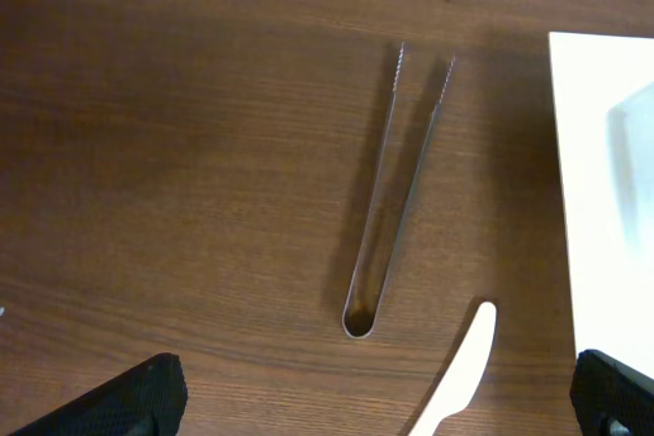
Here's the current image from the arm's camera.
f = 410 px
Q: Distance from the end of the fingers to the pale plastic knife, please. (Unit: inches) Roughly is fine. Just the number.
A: 8
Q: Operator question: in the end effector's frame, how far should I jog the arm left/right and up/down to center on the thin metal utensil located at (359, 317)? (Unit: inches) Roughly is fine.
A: left by 1 / down by 4
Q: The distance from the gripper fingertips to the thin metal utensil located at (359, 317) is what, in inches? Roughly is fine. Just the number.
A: 7
